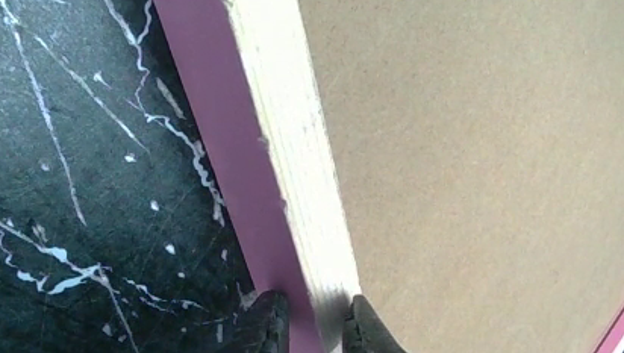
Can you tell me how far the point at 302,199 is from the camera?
0.126m

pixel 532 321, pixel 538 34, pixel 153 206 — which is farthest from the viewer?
pixel 532 321

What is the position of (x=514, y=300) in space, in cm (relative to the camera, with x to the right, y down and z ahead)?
(7.8, 4.8, 24.8)

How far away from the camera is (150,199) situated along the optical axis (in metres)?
0.124

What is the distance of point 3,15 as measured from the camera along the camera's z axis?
0.097 meters

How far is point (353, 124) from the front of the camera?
0.151m

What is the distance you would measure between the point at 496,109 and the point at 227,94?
110 mm

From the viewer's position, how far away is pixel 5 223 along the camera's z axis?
10.4 cm

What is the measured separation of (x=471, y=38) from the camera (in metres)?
0.179

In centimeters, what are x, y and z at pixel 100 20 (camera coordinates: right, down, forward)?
(-3.4, -2.5, 10.8)

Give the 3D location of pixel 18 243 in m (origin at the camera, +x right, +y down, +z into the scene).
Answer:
(-0.048, 0.011, 0.107)

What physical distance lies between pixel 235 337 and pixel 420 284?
0.304 ft

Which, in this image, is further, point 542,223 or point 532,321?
point 532,321

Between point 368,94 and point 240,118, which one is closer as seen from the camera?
point 240,118

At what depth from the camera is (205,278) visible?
13.9 centimetres

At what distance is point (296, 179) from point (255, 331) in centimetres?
2.9

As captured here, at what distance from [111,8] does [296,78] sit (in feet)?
0.106

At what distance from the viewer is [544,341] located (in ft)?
0.941

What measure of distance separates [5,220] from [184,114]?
3.7 cm

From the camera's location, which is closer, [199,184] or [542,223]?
[199,184]

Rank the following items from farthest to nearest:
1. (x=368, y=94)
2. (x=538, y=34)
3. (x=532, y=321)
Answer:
(x=532, y=321) > (x=538, y=34) > (x=368, y=94)

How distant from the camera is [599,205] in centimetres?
29.2

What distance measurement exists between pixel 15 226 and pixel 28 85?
0.023m
